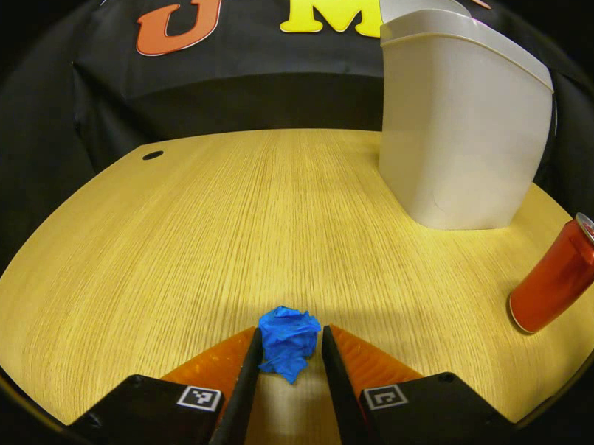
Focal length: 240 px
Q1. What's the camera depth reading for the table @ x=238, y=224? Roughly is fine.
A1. Roughly 9 inches.

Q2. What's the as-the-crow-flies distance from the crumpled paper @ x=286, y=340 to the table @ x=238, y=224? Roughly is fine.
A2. Roughly 6 inches.

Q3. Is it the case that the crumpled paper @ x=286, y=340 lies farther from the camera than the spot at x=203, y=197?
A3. No.

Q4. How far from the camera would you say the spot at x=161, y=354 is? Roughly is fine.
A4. Roughly 4 inches.

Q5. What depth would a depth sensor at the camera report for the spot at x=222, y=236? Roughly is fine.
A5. Roughly 8 inches.

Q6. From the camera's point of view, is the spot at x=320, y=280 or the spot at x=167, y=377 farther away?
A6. The spot at x=320, y=280.

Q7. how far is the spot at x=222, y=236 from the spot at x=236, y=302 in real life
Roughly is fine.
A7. Roughly 3 inches.

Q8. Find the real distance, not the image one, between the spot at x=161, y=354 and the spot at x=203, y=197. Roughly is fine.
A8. Roughly 8 inches.

